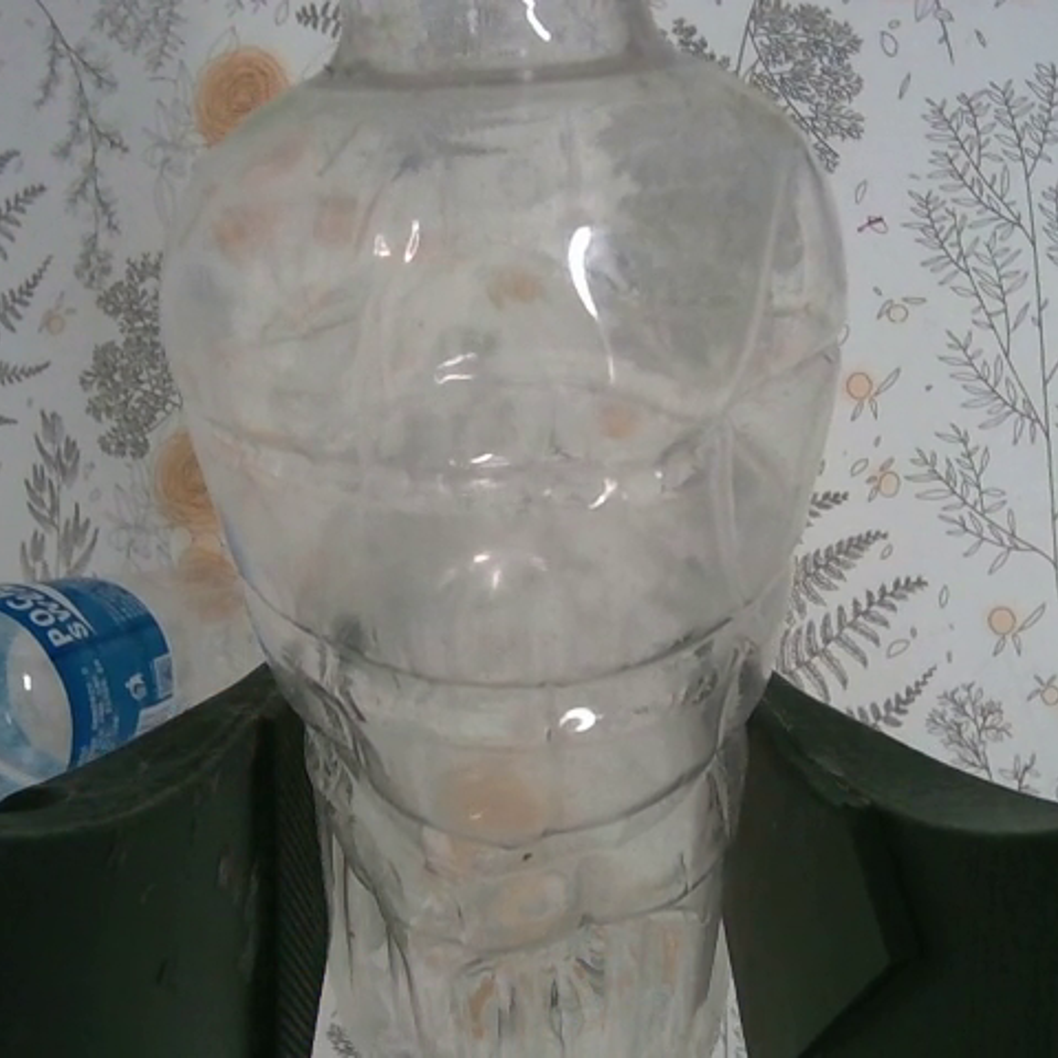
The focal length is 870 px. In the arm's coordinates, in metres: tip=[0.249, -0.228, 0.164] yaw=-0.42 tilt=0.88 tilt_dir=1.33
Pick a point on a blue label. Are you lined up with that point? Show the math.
Blue label: at (93, 657)
Where the gripper would land if lowered vertically: (626, 579)
Error right in the picture: about -0.129 m
Error up in the picture: about -0.016 m
Picture right, in the arm's axes = (cos(yaw), sin(yaw)) = (cos(-0.42), sin(-0.42)) = (0.913, -0.408)
Picture up, in the arm's axes = (-sin(yaw), cos(yaw)) = (0.408, 0.913)
Move = error right * picture right + error up * picture up = -0.129 * (0.913, -0.408) + (-0.016) * (0.408, 0.913) = (-0.124, 0.038) m
Target = tip + move = (0.249, -0.228) + (-0.124, 0.038) = (0.125, -0.190) m
Length of the move = sqrt((-0.124)^2 + 0.038^2) = 0.130 m
Lined up (within 0.02 m)? 0.130 >= 0.02, so no
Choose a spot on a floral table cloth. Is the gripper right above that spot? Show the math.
Floral table cloth: at (1054, 331)
Where the gripper would land if lowered vertically: (626, 579)
Error right in the picture: about 0.137 m
Error up in the picture: about 0.080 m
Picture right, in the arm's axes = (cos(yaw), sin(yaw)) = (cos(-0.42), sin(-0.42)) = (0.913, -0.408)
Picture up, in the arm's axes = (-sin(yaw), cos(yaw)) = (0.408, 0.913)
Move = error right * picture right + error up * picture up = 0.137 * (0.913, -0.408) + 0.080 * (0.408, 0.913) = (0.158, 0.017) m
Target = tip + move = (0.249, -0.228) + (0.158, 0.017) = (0.407, -0.211) m
Length of the move = sqrt(0.158^2 + 0.017^2) = 0.159 m
Lined up (within 0.02 m)? 0.159 >= 0.02, so no
